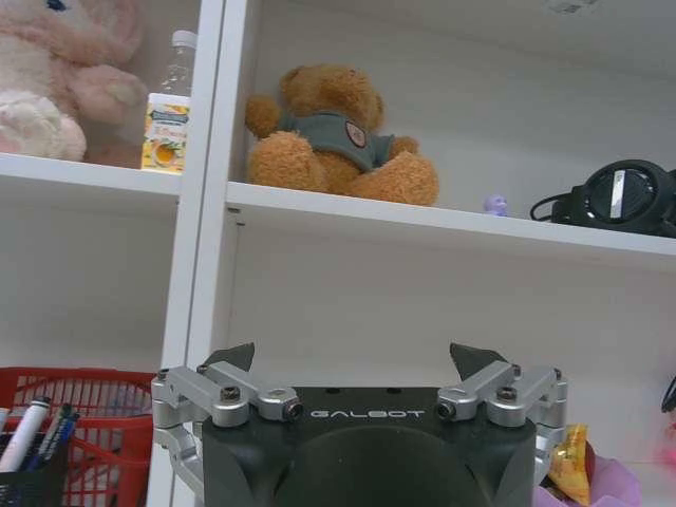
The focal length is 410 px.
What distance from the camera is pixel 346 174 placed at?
484 millimetres

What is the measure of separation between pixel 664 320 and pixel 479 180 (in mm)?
416

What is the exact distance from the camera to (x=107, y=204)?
1.469 feet

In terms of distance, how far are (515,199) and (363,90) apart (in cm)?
31.9

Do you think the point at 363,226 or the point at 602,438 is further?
the point at 602,438

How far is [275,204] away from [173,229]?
270 mm

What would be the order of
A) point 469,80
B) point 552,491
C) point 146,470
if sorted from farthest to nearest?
point 469,80 → point 552,491 → point 146,470

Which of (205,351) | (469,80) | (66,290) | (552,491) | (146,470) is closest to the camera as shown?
(205,351)

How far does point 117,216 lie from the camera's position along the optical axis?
0.558 metres

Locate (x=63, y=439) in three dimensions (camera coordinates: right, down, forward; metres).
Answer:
(-0.222, 0.150, 0.337)

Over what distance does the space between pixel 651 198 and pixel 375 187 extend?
1.028ft

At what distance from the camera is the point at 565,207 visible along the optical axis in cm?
55.3

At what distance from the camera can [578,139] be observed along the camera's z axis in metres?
0.683

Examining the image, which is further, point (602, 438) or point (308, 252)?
point (602, 438)

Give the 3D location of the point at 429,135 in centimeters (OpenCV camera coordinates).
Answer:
(14.9, -18.8, 63.8)

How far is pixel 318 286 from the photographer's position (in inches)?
23.90

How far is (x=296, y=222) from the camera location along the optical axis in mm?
456

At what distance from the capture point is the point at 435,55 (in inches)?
25.25

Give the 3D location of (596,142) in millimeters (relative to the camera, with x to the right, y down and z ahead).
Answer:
(444, -195, 689)

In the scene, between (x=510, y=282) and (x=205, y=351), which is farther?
(x=510, y=282)

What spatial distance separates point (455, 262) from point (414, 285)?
76 millimetres

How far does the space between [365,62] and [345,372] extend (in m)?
0.466

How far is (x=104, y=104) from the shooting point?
451mm
